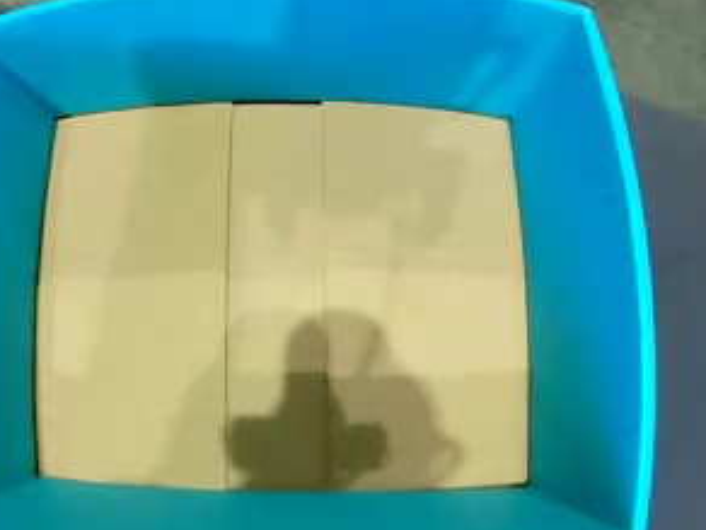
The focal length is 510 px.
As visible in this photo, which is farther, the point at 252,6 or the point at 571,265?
the point at 571,265

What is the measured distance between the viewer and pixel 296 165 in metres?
0.360

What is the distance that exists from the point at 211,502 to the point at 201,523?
0.044 m

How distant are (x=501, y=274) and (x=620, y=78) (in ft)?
4.516

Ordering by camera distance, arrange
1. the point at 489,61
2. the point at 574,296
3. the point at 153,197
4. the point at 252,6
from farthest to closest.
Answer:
the point at 153,197 → the point at 489,61 → the point at 574,296 → the point at 252,6

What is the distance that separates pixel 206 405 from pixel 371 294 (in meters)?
0.133

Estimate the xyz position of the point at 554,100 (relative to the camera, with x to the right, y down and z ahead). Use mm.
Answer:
(131, -112, 306)

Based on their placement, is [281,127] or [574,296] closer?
[574,296]

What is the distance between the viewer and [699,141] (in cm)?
41.8

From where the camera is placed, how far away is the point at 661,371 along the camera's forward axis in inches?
14.27

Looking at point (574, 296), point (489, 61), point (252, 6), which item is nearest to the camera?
point (252, 6)

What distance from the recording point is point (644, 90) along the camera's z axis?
1365 mm

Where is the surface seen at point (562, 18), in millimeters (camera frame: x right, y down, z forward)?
(123, -151, 261)

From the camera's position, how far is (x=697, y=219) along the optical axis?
15.64 inches

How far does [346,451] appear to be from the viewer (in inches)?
12.64

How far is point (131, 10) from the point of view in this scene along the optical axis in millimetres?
252

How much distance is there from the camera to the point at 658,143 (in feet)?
1.338

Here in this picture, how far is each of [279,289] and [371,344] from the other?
72 mm

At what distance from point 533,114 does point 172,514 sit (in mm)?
351

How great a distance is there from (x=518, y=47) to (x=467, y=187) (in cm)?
11.4

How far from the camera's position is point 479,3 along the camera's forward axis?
10.23 inches

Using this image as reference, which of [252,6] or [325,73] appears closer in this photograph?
[252,6]

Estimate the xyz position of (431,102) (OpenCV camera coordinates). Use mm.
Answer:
(60, -124, 373)
